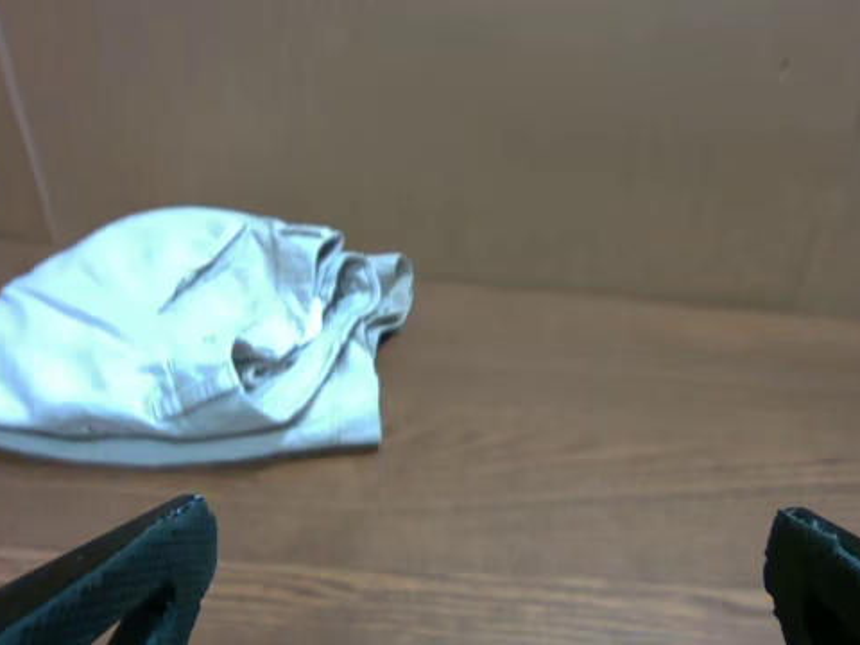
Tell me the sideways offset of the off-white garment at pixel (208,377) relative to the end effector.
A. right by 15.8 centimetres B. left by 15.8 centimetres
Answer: B.
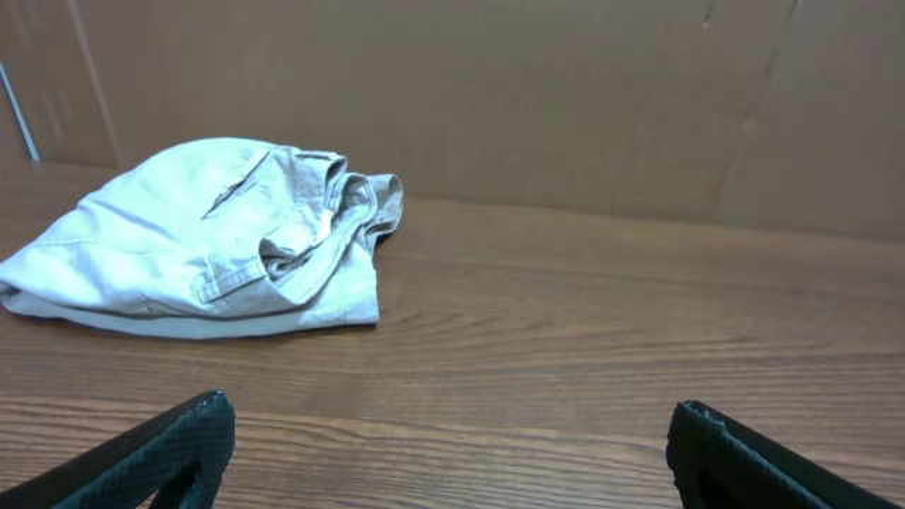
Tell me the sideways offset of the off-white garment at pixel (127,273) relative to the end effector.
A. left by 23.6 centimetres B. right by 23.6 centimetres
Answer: A.
